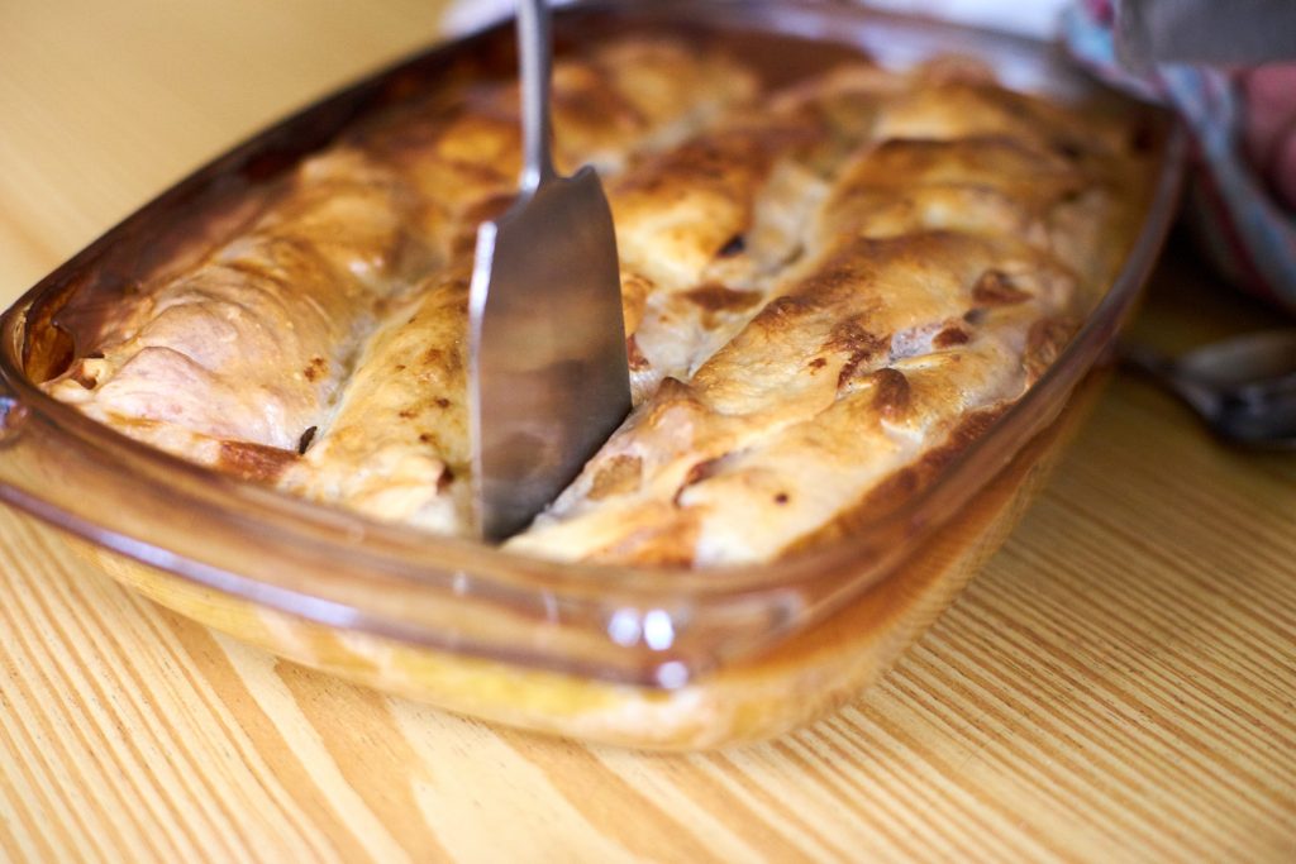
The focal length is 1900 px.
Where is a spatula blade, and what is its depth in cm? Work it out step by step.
Location: (543, 348)
Edge pixels: (515, 533), (567, 177)
Apparent size = √((567 - 515)² + (533 - 177)²) = 360 px
Physical size ≈ 8.1 cm
Distance from the camera = focal length × physical size / apparent size = 1900 × 8.1 / 360 = 42.8 cm
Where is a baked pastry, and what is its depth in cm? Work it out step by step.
Location: (732, 302)
Edge pixels: (55, 380), (1120, 232)
Apparent size = √((1120 - 55)² + (380 - 232)²) = 1075 px
Physical size ≈ 28.2 cm
Distance from the camera = focal length × physical size / apparent size = 1900 × 28.2 / 1075 = 49.8 cm
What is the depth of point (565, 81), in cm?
63.2
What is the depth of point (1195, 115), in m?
0.61
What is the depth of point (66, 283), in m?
0.48
